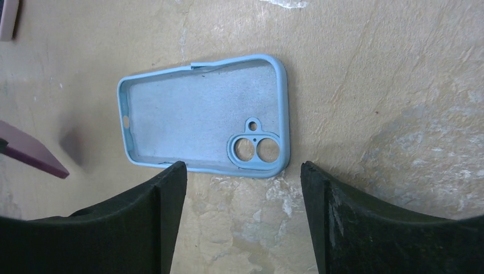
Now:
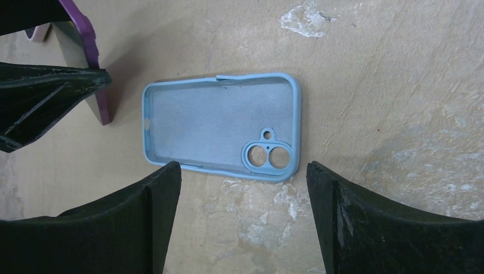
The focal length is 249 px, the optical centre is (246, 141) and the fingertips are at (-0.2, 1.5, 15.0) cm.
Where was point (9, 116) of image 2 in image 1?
out of view
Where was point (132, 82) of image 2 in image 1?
[104, 77]
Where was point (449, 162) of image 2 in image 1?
[462, 145]
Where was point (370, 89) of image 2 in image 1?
[365, 65]
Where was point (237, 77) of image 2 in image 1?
[214, 63]
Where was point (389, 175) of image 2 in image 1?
[392, 163]
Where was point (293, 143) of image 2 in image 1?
[281, 133]
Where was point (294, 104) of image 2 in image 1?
[279, 89]
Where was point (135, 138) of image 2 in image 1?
[115, 138]
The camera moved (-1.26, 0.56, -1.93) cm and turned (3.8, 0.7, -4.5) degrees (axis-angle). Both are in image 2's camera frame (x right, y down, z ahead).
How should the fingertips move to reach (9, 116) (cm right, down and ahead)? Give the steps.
Match in image 1: out of view, so can't triangulate
Estimated depth ≈ 15.9 cm
Right of the camera ≈ -15.4 cm
Down from the camera ≈ -1.6 cm
Offset = (right, down, depth) - fingertips = (-15.4, -1.6, 15.9) - (-0.2, 1.5, 15.0) = (-15.2, -3.1, 0.9) cm
Would the fingertips close on that exact spot? no
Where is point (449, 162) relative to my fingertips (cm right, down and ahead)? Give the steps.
Match in image 1: (462, 145)
Lens distortion: small
Without the rotation = (462, 145) rotated by (-3.8, -0.7, 4.5) degrees = (456, 178)
Parallax in y = 178 - 162 = 16 px
Pixels from centre = 178 - 141 = 37 px
Depth = (focal length · move down - pixels from centre · move ahead) / parallax = (249 · 0.56 - 37 · (-1.93)) / 16 = (139.44 - (-71.41)) / 16 = 210.85 / 16 = 13.2 cm
Right of the camera = (x - centre x) · depth / focal length = (449 - 246) · 13.2 / 249 = 10.8 cm
Down from the camera = (y - centre y) · depth / focal length = (162 - 141) · 13.2 / 249 = 1.1 cm
Offset = (right, down, depth) - fingertips = (10.8, 1.1, 13.2) - (-0.2, 1.5, 15.0) = (11.0, -0.4, -1.8) cm
Would the fingertips close on that exact spot? no
